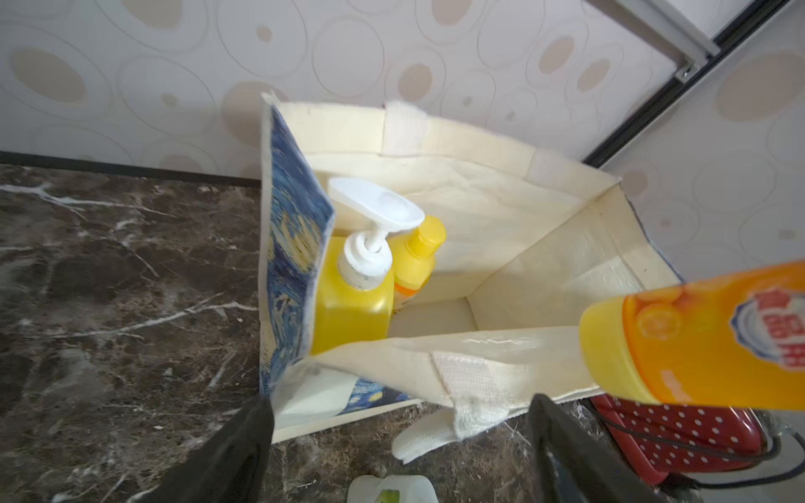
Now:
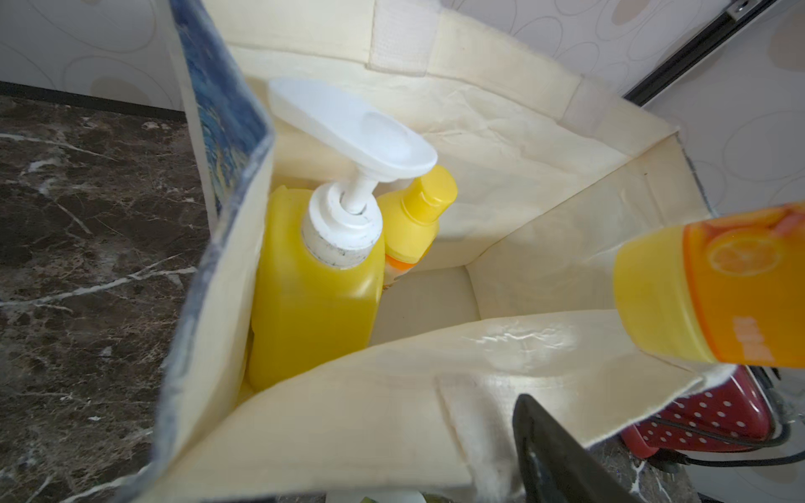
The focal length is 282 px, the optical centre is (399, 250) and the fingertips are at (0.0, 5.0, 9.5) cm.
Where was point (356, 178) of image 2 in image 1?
[374, 229]
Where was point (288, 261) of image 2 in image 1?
[329, 284]
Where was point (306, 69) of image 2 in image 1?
[341, 162]
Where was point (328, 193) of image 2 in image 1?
[356, 239]
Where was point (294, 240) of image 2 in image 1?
[333, 270]
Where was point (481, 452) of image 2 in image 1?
[460, 392]
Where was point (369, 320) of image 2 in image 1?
[384, 327]
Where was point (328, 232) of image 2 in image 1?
[356, 264]
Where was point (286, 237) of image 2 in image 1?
[328, 268]
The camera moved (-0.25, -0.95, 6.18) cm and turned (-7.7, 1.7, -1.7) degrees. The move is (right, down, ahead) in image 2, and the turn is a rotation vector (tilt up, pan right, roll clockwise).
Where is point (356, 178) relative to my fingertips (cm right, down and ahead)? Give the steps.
Match in image 1: (374, 229)
Lens distortion: small, but non-square pixels can throw off triangulation
Depth by eye: about 10.5 cm
Right of the camera: about -1.6 cm
Down from the camera: about -2.5 cm
From the fingertips = (right, down, depth) - fingertips = (-1.6, -2.5, 10.5) - (0.0, 5.0, 9.5) = (-1.6, -7.5, 1.0) cm
Would closing now pinch that exact spot? no
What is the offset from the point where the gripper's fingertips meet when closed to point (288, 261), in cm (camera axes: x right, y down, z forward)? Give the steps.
Match in image 1: (329, 284)
Lens distortion: small
Corrected for the turn = (329, 284) rotated by (7.7, -1.7, 1.7) degrees = (320, 244)
Shift in x = 320 - 288 = 32 px
Pixels from centre = 320 - 399 = -79 px
Depth = (focal length * move right - pixels from centre * move ahead) / shift = (282 * (-0.25) - (-79) * 6.18) / 32 = (-70.5 - (-488.22)) / 32 = 417.72 / 32 = 13.1 cm
Right of the camera = (x - centre x) * depth / focal length = (288 - 399) * 13.1 / 282 = -5.2 cm
Down from the camera = (y - centre y) * depth / focal length = (261 - 250) * 13.1 / 282 = 0.5 cm
From the fingertips = (right, down, depth) - fingertips = (-5.2, 0.5, 13.1) - (0.0, 5.0, 9.5) = (-5.2, -4.5, 3.6) cm
Would closing now pinch that exact spot? no
